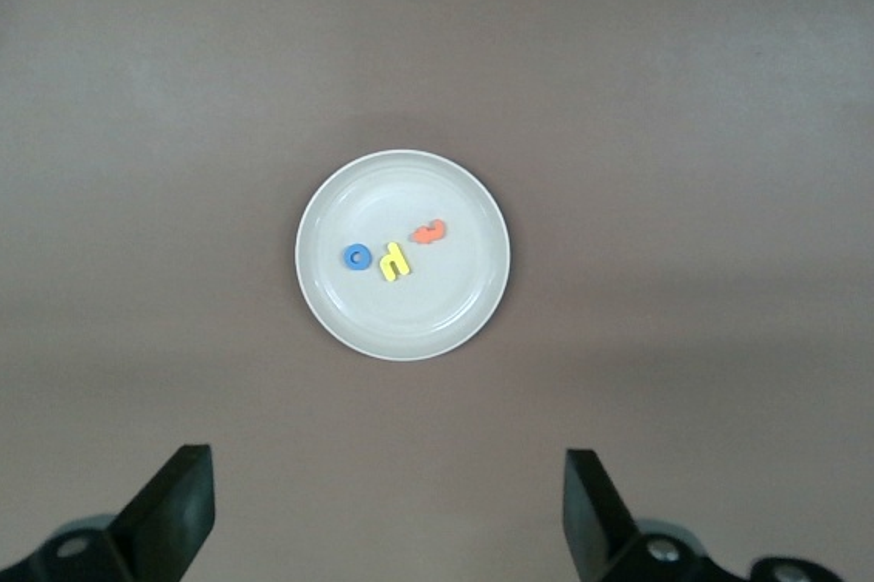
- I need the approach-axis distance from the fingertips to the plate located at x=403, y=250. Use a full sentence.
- Along the gripper's pointing direction, the plate located at x=403, y=250 lies ahead of the fingertips by 41.5 cm.
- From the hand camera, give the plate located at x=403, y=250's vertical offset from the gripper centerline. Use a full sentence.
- To line the gripper up with the plate located at x=403, y=250 in its own frame, it must move 0.6 cm up.
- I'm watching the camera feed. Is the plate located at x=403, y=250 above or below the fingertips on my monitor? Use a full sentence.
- The plate located at x=403, y=250 appears above the fingertips in the picture.
